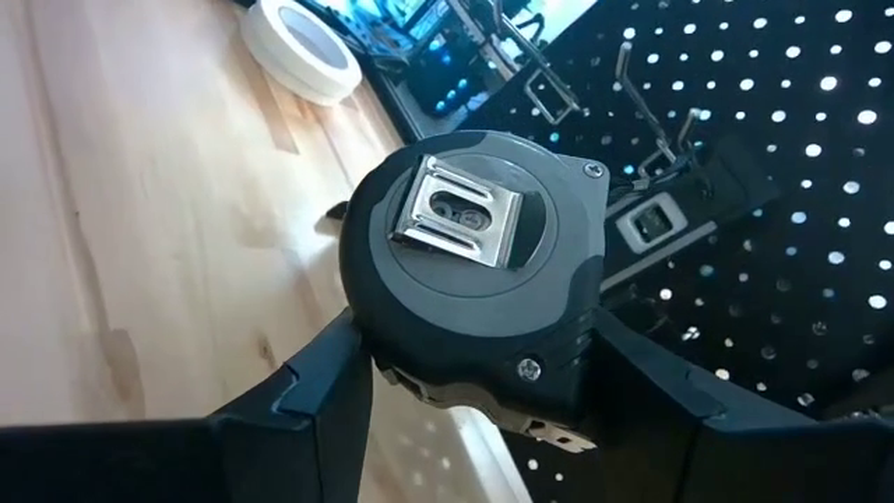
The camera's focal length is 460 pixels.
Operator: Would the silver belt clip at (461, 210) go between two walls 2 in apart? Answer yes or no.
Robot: yes
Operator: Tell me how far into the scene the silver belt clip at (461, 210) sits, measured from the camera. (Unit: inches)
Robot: 4 in
